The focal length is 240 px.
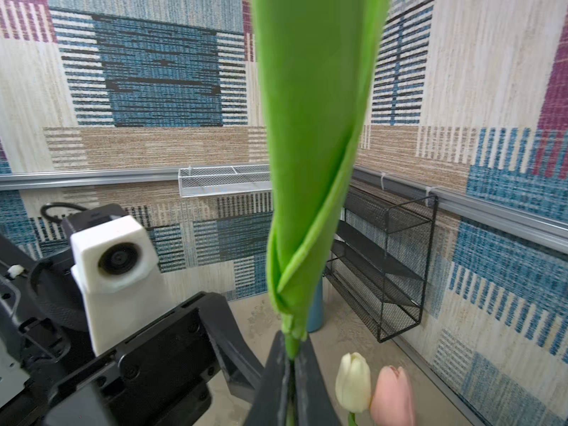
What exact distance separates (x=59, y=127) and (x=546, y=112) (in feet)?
2.969

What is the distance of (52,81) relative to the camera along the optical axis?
52.7cm

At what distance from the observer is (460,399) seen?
0.500 metres

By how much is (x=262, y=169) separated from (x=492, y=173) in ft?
1.750

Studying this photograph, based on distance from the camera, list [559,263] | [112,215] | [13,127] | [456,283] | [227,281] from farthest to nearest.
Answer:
[227,281]
[13,127]
[456,283]
[559,263]
[112,215]

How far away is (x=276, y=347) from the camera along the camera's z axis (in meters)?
0.083

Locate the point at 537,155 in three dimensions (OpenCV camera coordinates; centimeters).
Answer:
(37.1, -7.9, 33.8)

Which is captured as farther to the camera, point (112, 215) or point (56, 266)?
point (56, 266)

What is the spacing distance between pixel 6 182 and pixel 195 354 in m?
0.671

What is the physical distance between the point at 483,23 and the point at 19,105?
0.893 m

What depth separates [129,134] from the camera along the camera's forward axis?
1.985 ft

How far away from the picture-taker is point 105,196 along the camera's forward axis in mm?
629

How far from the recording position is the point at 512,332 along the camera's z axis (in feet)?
1.337

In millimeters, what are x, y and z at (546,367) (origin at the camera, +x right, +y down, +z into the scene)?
(416, 229, 369)

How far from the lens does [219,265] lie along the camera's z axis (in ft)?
2.617

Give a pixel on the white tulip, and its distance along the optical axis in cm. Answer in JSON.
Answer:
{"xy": [353, 382], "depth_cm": 21.1}

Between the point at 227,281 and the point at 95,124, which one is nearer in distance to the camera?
the point at 95,124

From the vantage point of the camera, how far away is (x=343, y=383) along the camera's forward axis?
0.704 ft
